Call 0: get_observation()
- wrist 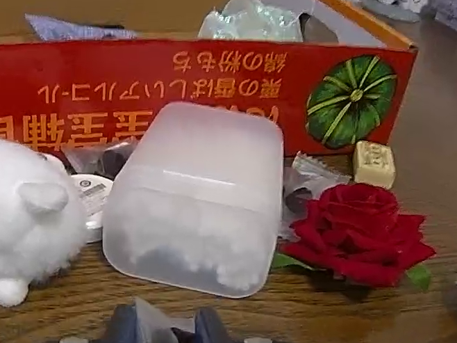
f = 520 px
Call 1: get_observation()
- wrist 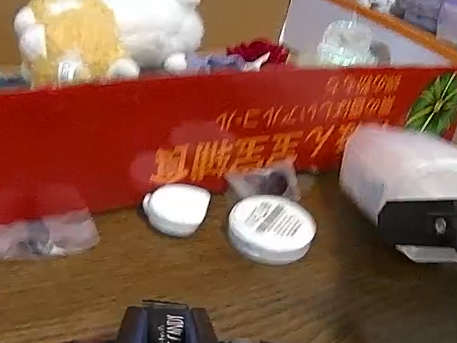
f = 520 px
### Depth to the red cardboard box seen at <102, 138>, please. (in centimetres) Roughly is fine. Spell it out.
twenty-three centimetres

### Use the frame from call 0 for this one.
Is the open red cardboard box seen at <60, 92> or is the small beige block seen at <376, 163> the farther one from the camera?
the small beige block

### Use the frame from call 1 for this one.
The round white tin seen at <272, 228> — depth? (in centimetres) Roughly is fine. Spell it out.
twenty-four centimetres

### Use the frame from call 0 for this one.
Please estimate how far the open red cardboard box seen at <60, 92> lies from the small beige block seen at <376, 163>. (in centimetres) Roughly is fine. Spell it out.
eighteen centimetres

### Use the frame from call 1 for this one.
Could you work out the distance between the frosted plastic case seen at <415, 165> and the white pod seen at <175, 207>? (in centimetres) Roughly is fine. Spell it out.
eleven centimetres

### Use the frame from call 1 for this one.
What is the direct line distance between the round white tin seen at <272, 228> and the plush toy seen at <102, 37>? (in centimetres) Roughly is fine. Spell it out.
thirteen centimetres

